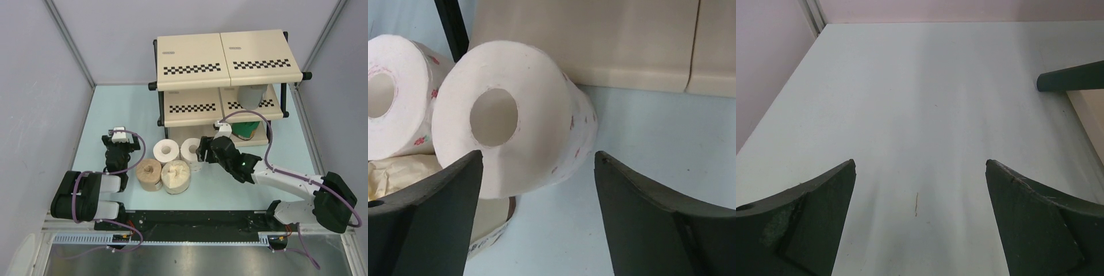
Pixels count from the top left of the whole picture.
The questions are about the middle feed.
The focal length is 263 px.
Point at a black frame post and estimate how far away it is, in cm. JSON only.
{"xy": [446, 4], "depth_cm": 26.7}
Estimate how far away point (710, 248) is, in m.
0.053
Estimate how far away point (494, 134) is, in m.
0.181
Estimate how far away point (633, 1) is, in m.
0.238
